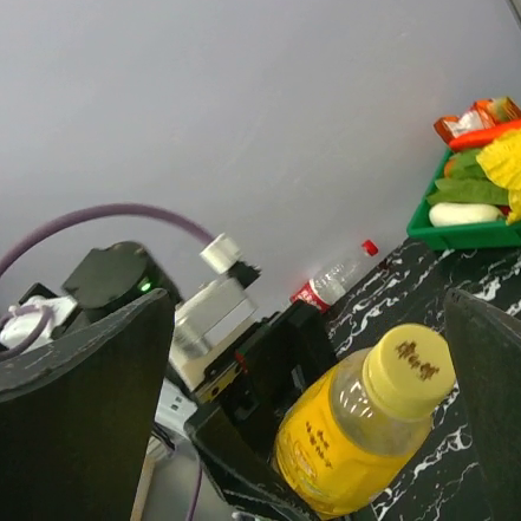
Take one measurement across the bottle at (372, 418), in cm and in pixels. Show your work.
Physical span ≈ 5.5 cm
Edge pixels: (326, 372), (410, 456)
Span in the image = √((410 - 326)² + (456 - 372)²) = 119 px
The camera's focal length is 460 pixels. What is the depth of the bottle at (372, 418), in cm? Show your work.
Distance from the camera = focal length × physical span / span in the image = 460 × 5.5 / 119 = 21.3 cm
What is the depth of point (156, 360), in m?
0.130
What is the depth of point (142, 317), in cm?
12.1
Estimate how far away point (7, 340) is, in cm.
48.8
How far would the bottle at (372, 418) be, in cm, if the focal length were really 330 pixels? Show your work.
Distance from the camera = focal length × physical span / span in the image = 330 × 5.5 / 119 = 15.3 cm
